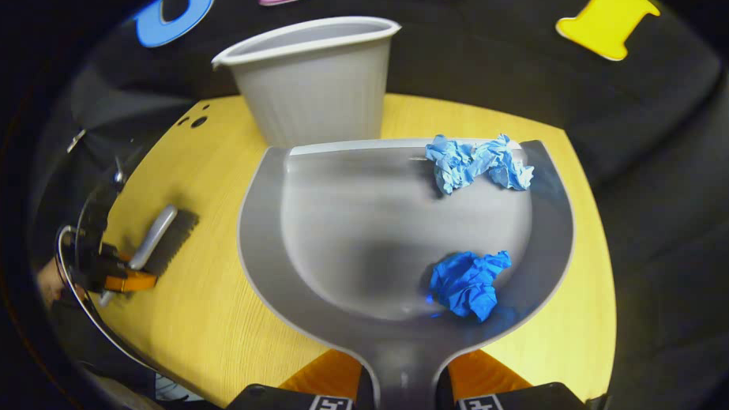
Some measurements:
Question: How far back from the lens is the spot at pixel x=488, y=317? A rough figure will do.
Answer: About 4 in.

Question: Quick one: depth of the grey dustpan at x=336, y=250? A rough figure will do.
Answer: About 6 in.

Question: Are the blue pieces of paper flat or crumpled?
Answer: Crumpled

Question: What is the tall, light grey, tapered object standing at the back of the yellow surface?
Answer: A bin

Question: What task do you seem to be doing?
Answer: I seem to be clearing up bits of scrap paper to throw them away.

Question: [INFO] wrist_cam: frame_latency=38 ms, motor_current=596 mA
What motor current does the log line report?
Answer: The log line reports a motor current of 596 mA.

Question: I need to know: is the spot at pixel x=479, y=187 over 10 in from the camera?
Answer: Nope.

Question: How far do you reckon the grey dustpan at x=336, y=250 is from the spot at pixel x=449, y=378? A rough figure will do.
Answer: About 4 in.

